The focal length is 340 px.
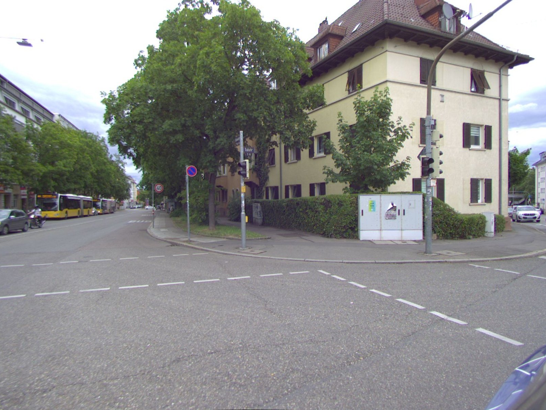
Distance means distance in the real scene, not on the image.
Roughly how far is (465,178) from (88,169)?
5533 cm

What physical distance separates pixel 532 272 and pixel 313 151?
1513 centimetres

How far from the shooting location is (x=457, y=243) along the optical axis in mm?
12135

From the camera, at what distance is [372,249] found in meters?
10.7

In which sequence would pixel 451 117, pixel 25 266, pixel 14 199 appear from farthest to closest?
pixel 14 199 → pixel 451 117 → pixel 25 266

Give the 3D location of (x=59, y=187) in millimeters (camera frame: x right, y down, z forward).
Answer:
(-32766, -2550, 50240)

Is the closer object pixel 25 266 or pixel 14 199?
pixel 25 266

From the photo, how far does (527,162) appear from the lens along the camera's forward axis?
950 inches

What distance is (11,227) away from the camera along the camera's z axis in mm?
19311

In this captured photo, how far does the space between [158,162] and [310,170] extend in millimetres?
15425

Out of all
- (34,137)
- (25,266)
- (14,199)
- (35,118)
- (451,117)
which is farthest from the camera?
(35,118)

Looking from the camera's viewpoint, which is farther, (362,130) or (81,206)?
(81,206)

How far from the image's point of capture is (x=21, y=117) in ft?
169

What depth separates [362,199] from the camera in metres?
13.0

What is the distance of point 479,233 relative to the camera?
1407 cm

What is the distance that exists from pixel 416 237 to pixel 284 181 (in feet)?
44.6

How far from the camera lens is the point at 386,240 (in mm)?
12509

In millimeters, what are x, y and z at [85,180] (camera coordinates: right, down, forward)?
(-32126, -4094, 56315)

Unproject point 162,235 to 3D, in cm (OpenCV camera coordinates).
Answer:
(-549, 146, 1658)

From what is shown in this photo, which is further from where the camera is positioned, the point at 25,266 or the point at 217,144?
the point at 217,144

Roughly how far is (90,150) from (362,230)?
211 feet

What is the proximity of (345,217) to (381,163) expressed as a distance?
2.78 metres

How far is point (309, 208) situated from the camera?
15.4 meters
